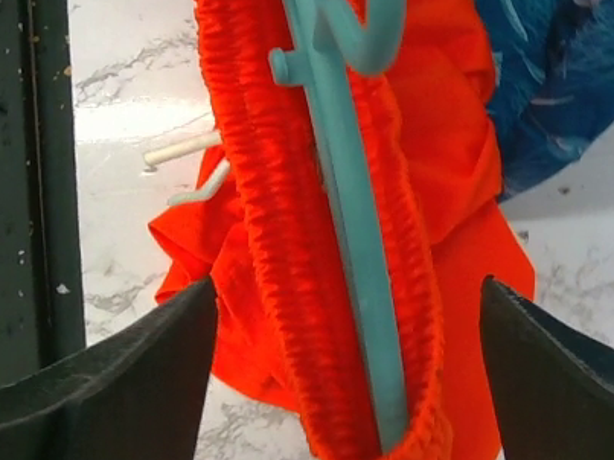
<question>In terms of depth, which comes first from the camera: the spot at pixel (69, 235) or the spot at pixel (451, 90)? Tell me briefly.</question>
<answer>The spot at pixel (451, 90), by the look of it.</answer>
<question>What is the distance between the spot at pixel (505, 131) and the spot at pixel (201, 192), measured point to point, in inches? Tell me briefly.</question>
<answer>About 8.3 in, straight-line.</answer>
<question>Which of these is closer to the viewer: the spot at pixel (201, 192) or the spot at pixel (438, 175)? Tell me briefly.</question>
<answer>The spot at pixel (438, 175) is closest.</answer>
<question>The spot at pixel (287, 456) or the spot at pixel (203, 338), which one's closer? Tell me briefly.</question>
<answer>It's the spot at pixel (203, 338).</answer>
